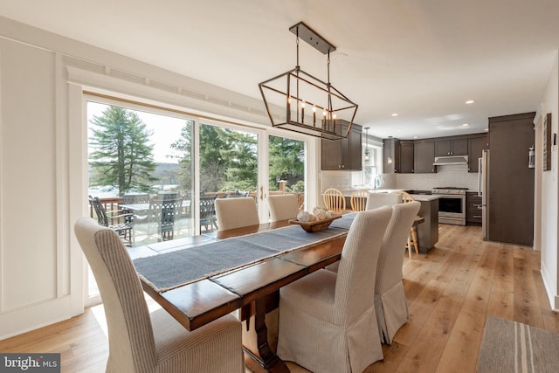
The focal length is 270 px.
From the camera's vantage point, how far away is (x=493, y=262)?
149 inches

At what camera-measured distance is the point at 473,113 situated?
466cm

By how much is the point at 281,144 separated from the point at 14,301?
145 inches

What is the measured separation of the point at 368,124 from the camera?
5711 millimetres

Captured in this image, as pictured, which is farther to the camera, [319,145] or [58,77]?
[319,145]

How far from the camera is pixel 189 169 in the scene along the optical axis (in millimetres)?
3350

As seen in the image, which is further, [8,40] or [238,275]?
[8,40]

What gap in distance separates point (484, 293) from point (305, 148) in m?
3.37

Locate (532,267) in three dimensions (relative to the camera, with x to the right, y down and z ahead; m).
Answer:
(3.39, 1.09, 3.55)

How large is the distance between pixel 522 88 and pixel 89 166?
5.14m

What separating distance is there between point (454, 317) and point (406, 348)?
75 cm

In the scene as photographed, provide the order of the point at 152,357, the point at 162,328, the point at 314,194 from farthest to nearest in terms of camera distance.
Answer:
the point at 314,194 → the point at 162,328 → the point at 152,357

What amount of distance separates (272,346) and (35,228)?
212 centimetres

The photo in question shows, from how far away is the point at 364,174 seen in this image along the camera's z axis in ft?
23.1

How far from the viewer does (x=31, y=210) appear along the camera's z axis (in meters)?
2.15

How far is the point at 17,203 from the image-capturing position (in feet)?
6.82

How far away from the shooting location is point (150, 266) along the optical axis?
4.74 feet

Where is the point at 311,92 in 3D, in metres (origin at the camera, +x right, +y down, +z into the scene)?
(0.43, -1.27, 3.57)

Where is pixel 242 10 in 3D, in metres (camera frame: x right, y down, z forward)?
(-0.26, -1.24, 1.86)

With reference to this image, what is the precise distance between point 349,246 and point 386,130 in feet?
18.5

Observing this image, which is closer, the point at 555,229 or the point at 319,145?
the point at 555,229

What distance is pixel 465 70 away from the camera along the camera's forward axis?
9.39 feet

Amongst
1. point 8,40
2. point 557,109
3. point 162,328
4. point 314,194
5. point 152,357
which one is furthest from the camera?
point 314,194
